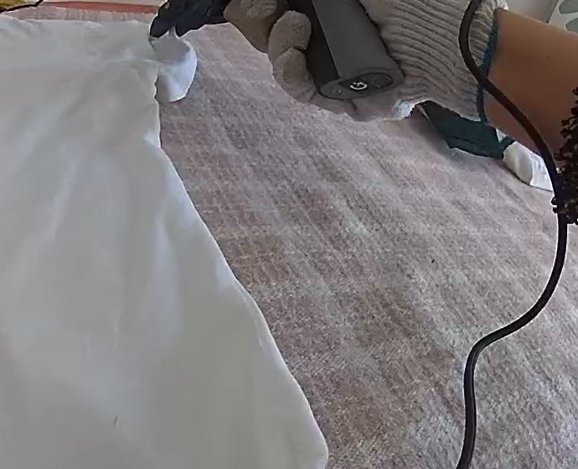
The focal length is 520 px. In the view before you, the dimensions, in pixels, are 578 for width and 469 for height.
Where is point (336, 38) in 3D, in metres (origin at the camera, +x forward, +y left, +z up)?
(0.239, -0.023, 0.097)

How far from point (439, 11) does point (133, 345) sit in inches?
7.75

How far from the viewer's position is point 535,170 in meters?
0.468

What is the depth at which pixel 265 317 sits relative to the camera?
20.6 cm

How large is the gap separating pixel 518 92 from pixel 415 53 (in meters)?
0.050

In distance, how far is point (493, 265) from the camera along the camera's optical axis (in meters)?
0.305

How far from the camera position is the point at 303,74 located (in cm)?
25.7

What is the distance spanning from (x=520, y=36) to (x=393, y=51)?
0.061 metres

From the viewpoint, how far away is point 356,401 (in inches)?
7.33

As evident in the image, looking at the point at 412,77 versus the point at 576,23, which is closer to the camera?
the point at 412,77

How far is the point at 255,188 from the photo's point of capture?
283mm

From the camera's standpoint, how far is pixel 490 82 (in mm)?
215

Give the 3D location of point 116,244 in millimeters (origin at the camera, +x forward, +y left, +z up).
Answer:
(208, 72, -2)

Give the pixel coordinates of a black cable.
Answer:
(534, 314)

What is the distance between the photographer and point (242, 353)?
0.595ft

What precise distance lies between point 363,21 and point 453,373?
0.564ft

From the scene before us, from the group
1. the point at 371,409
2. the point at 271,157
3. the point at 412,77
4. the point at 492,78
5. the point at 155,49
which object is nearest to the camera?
the point at 371,409

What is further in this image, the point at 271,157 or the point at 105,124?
the point at 271,157
